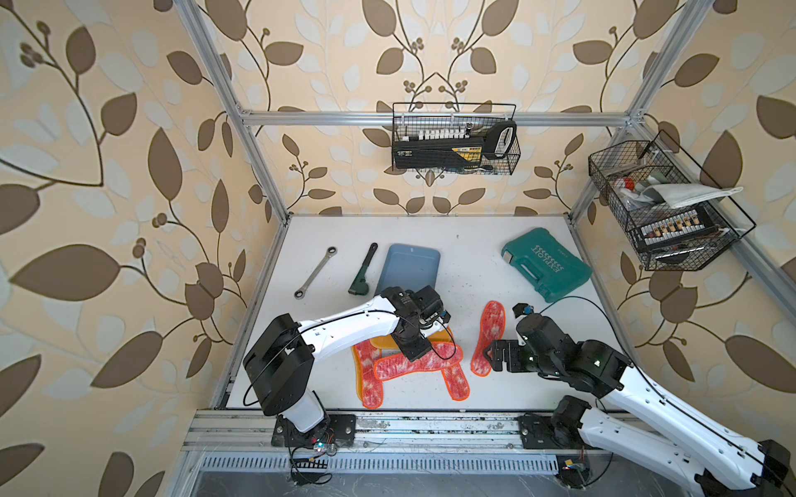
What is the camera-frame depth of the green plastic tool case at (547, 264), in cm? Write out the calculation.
True size: about 17.6 cm
Edge pixels: (530, 281), (564, 246)
Apparent size = sqrt((564 - 530)^2 + (281 - 246)^2) = 49 px
Focal length: about 310 px
Depth = focal length * true size / apparent size = 310 * 17.6 / 49 = 111.3 cm
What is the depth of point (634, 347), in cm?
94.0
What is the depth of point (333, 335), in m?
0.482
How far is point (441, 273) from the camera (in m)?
1.066
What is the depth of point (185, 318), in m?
0.752
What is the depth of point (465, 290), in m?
1.022
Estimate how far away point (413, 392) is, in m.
0.819
